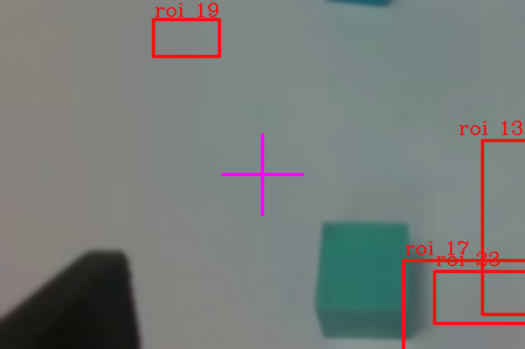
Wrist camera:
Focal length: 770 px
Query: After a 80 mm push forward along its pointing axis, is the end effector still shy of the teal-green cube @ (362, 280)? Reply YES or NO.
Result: YES
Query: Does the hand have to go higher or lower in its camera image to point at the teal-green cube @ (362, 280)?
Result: down
